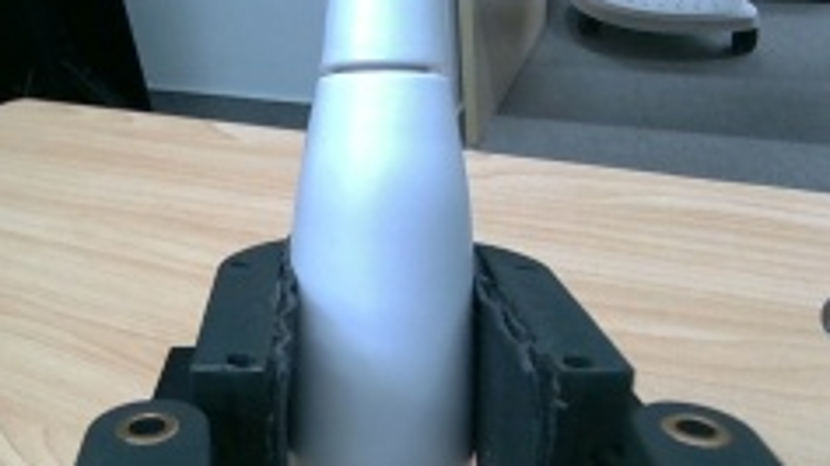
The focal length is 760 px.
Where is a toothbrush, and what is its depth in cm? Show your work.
Position in the image: (379, 275)
Endpoints: (292, 259), (471, 259)
Apparent span = 471 - 292 = 179 px
Actual span ~ 2.2 cm
Depth = focal length * actual span / apparent span = 760 * 2.2 / 179 = 9.3 cm
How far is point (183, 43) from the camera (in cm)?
158.7
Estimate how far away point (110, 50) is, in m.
1.418
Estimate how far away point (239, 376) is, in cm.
7.3
